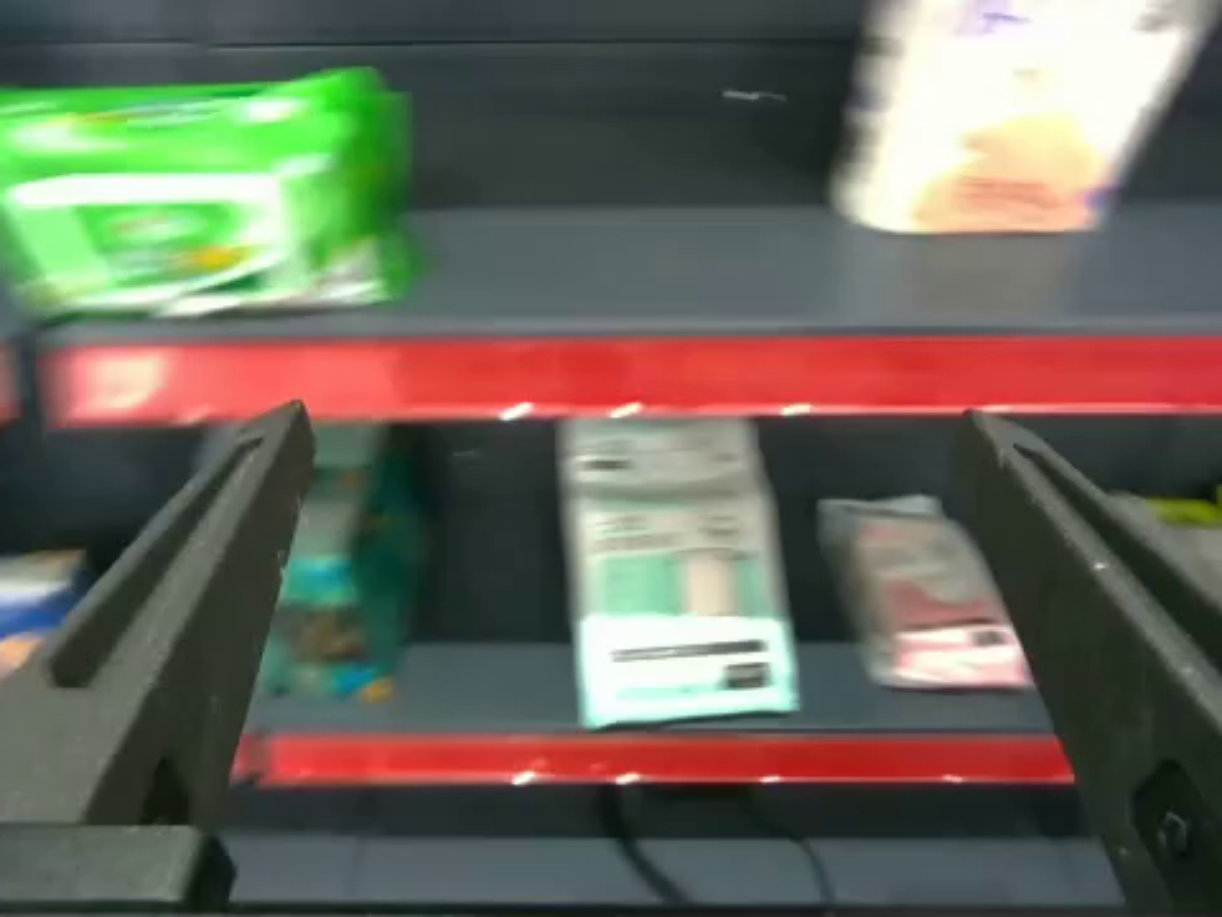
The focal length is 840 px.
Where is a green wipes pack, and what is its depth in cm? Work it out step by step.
Pixel: (156, 189)
Edges: (149, 88), (162, 314)
Span in the image = √((162 - 149)² + (314 - 88)²) = 226 px
Physical span ≈ 11.1 cm
Distance = focal length × physical span / span in the image = 840 × 11.1 / 226 = 41.3 cm
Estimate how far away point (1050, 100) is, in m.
0.442
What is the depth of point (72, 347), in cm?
44.4
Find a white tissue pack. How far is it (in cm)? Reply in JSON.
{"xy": [1011, 115], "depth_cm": 44.8}
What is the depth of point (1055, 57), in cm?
42.5
